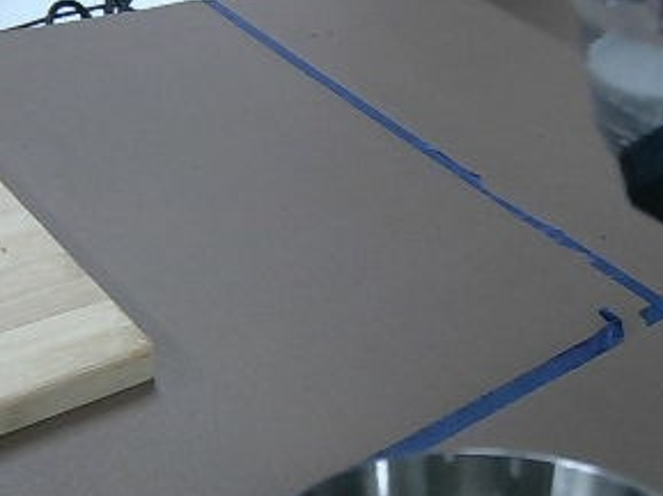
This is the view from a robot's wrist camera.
1. Which sits in front relative to the camera, the surface at <56, 83> or the surface at <602, 320>?
the surface at <602, 320>
2. Can you tell how far the surface at <40, 136> is from the camera?
around 57.5cm
3. Distance between the surface at <583, 455> and the surface at <40, 136> please
around 32.8cm
4. What's the distance from my viewpoint to the surface at <583, 455>?
around 42.5cm
5. The surface at <386, 180> is it farther from camera than the surface at <556, 113>?
no
6. Give the 3D distance separating the surface at <556, 113> and the surface at <386, 180>.
around 16.0cm
7. Distance of the surface at <404, 205> from the lens?
around 56.8cm
